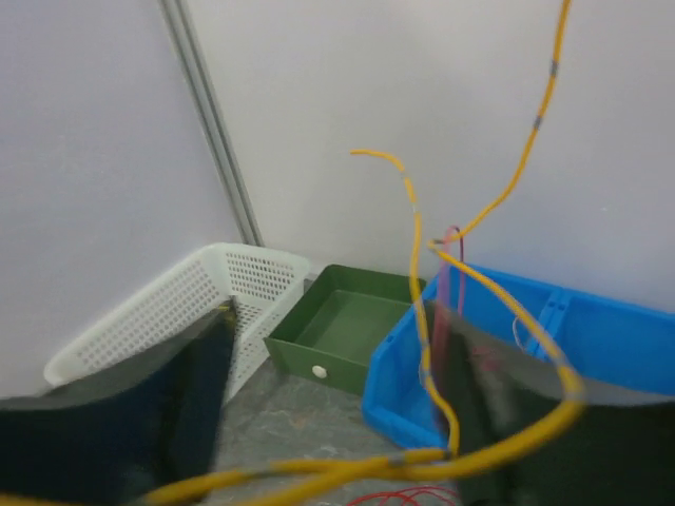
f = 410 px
Of the surface at (404, 324) and the surface at (439, 207), the one with the larger depth is the surface at (439, 207).
The camera's distance to the surface at (536, 349) comes out to 17.0 inches.
The z-distance from the camera to the surface at (437, 63) is 19.4 inches.
